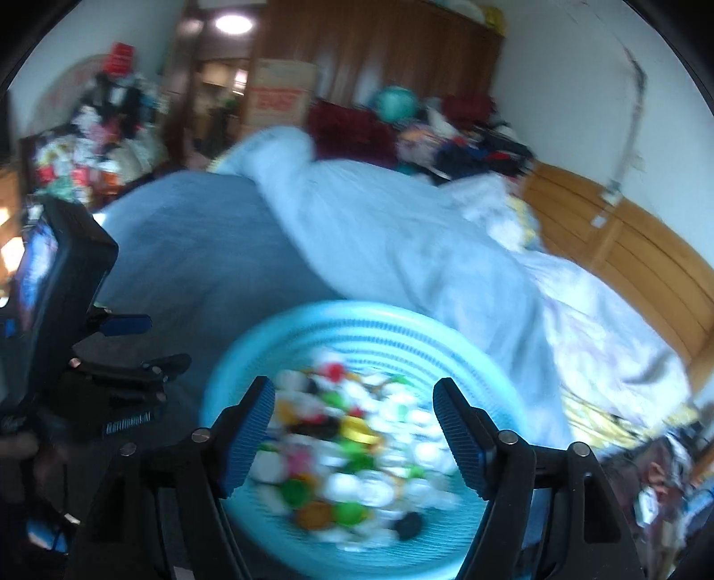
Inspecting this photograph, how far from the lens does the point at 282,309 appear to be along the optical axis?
49.9cm

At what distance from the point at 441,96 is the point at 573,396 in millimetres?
2187

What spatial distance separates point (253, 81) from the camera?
1.20 m

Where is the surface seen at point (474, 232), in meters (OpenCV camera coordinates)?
(0.399, -0.246, 0.804)

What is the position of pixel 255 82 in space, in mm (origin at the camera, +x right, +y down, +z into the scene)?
(-611, -1424, 1203)

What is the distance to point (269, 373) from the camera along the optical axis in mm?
317

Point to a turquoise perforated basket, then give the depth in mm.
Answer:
(357, 308), 381 mm

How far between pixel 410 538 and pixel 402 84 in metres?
2.36

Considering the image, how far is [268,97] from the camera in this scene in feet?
4.17

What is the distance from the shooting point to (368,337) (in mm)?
398

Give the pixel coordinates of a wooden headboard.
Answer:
[625, 250]

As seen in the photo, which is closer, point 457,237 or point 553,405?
point 553,405

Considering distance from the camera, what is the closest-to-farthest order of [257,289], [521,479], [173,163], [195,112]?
[521,479], [257,289], [173,163], [195,112]

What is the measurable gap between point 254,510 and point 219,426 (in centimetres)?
14.3

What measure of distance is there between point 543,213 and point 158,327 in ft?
5.20

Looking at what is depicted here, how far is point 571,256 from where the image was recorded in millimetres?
915

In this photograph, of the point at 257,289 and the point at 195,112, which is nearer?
the point at 257,289

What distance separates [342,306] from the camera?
1.232 feet

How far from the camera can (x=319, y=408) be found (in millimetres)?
286
